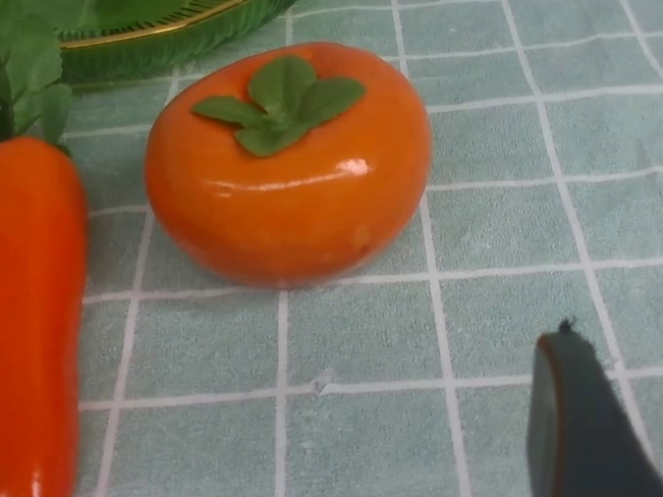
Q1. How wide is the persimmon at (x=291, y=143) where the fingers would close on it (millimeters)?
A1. roughly 87 millimeters

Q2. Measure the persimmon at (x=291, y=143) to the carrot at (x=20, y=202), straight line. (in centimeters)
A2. roughly 8.6 centimeters

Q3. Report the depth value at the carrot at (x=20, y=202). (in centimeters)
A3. roughly 26.9 centimeters

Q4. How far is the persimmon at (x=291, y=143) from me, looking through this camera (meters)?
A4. roughly 0.249 meters

